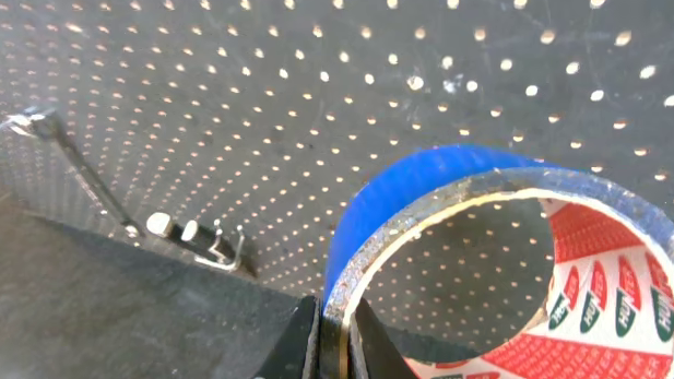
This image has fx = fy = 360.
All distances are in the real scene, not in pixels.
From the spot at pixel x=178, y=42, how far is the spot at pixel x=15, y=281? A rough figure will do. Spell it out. Five hundred fourteen millimetres.
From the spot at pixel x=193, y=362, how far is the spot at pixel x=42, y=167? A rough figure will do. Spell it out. Three hundred six millimetres.
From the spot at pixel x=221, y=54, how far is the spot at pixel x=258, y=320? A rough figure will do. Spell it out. Three hundred six millimetres.
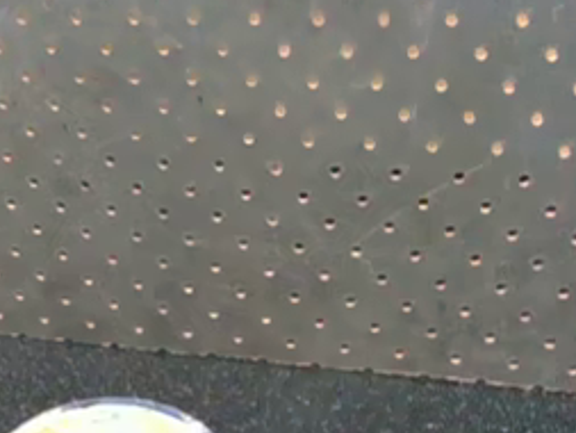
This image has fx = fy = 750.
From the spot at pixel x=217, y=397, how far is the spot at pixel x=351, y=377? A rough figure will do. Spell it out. Sixty-nine millimetres.
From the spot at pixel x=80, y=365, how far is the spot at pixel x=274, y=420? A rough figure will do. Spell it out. One hundred three millimetres.
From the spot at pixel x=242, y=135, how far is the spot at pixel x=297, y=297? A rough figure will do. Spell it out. Eighty-four millimetres.
